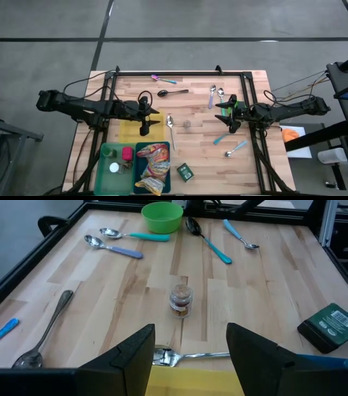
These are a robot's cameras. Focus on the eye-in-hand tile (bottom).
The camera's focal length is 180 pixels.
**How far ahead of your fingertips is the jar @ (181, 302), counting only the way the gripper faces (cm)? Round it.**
18cm

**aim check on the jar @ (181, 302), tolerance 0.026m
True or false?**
false

